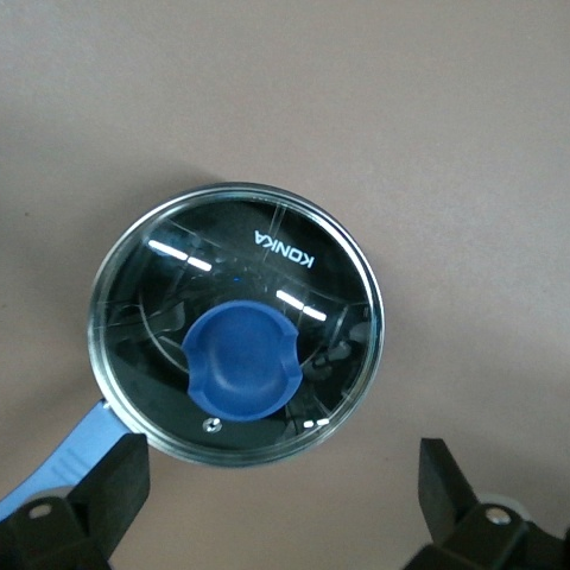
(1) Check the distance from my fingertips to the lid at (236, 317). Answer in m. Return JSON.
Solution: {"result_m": 0.080}
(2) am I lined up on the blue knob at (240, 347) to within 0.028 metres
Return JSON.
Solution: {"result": false}
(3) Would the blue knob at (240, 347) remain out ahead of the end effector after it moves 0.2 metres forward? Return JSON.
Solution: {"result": false}
